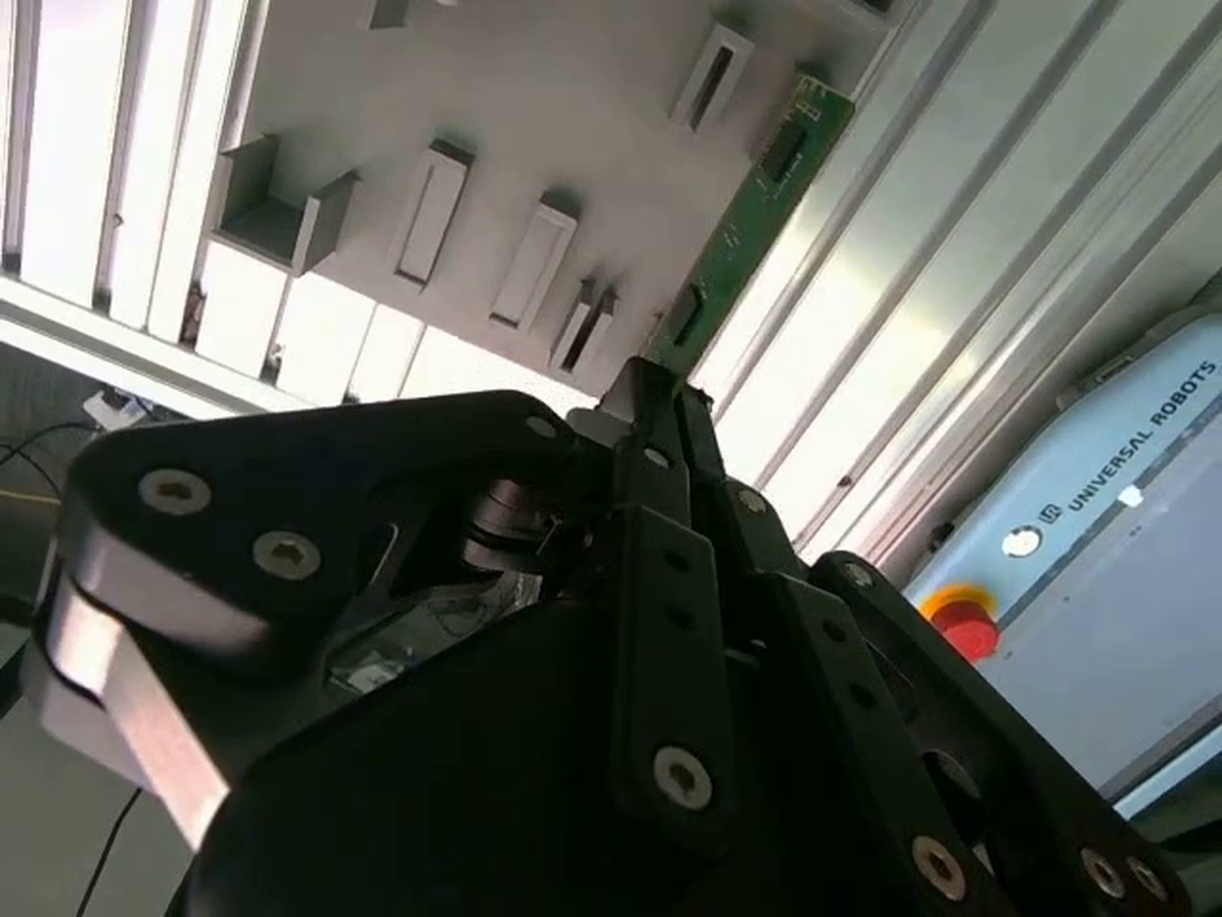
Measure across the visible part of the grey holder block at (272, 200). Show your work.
Real size ≈ 4.9 cm
Endpoints: (216, 174), (340, 231)
Size in pixels = √((340 - 216)² + (231 - 174)²) = 136 px
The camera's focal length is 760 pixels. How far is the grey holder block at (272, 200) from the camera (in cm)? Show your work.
Depth = focal length × real size / size in pixels = 760 × 4.9 / 136 = 27.4 cm
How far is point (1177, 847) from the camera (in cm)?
182.0
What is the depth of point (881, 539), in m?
0.402
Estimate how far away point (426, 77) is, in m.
0.285
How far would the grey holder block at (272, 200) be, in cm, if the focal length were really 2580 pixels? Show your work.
Depth = focal length × real size / size in pixels = 2580 × 4.9 / 136 = 93.0 cm
